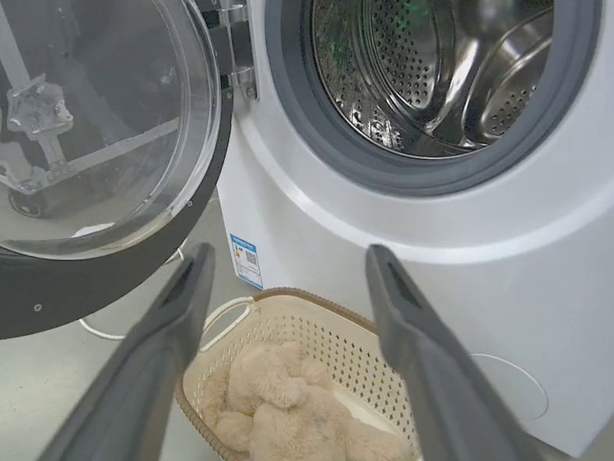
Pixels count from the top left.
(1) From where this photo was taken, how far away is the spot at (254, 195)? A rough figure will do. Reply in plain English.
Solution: Looking through the camera, the spot at (254, 195) is about 61 centimeters away.
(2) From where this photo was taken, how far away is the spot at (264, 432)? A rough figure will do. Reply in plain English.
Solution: Looking through the camera, the spot at (264, 432) is about 45 centimeters away.
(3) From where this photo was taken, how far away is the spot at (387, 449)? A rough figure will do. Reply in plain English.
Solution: Looking through the camera, the spot at (387, 449) is about 47 centimeters away.
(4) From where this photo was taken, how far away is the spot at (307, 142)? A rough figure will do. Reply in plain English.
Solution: Looking through the camera, the spot at (307, 142) is about 52 centimeters away.
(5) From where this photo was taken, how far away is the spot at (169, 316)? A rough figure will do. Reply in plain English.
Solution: Looking through the camera, the spot at (169, 316) is about 8 centimeters away.
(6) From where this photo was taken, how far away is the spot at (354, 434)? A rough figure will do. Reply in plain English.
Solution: Looking through the camera, the spot at (354, 434) is about 47 centimeters away.
